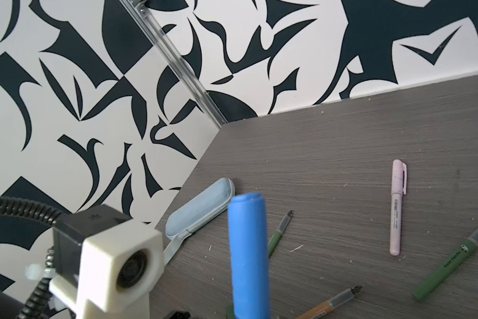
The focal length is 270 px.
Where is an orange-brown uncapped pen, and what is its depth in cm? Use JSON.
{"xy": [326, 306], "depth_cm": 32.5}
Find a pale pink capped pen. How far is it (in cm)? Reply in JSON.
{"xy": [396, 206], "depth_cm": 35.2}
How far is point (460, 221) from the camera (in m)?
0.304
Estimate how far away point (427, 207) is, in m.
0.336
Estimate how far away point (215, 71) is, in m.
0.768
